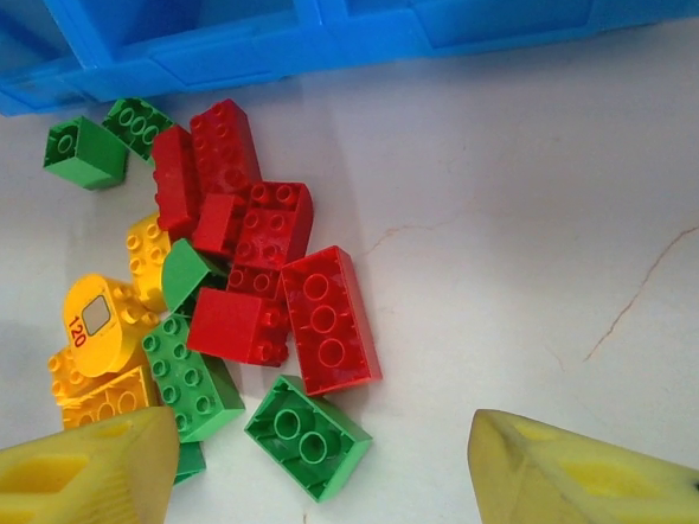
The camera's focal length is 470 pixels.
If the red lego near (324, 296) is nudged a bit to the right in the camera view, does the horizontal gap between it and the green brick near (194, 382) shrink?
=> No
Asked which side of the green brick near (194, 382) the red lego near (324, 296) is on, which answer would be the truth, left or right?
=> Right
